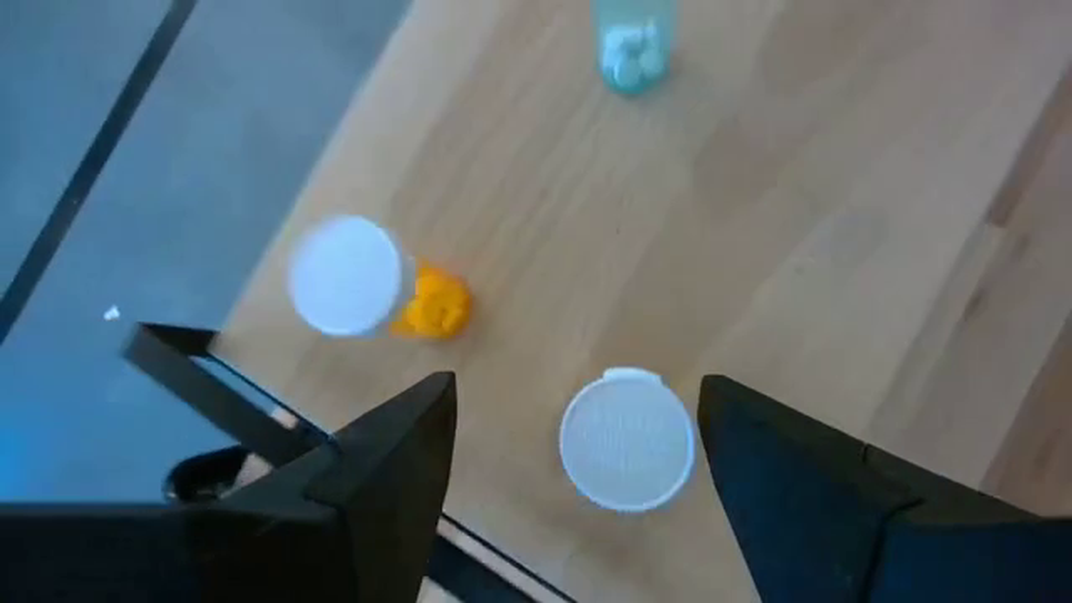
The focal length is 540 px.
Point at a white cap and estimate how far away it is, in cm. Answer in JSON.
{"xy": [352, 268], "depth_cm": 11.9}
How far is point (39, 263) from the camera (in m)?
1.402
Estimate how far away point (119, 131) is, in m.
1.404
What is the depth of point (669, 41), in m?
0.171
